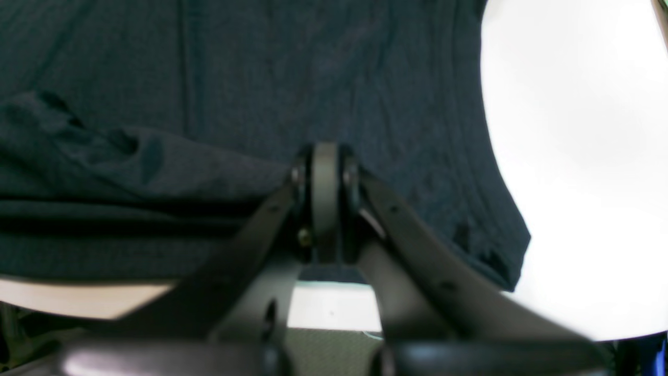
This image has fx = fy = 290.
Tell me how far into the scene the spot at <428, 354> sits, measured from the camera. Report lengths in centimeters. ~3.9 centimeters.
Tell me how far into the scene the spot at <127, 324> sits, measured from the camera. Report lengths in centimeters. ~4.8 centimeters.
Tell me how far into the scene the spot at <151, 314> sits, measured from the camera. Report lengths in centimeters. ~5.0 centimeters.
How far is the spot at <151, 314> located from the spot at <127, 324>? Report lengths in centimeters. ~0.4 centimeters.
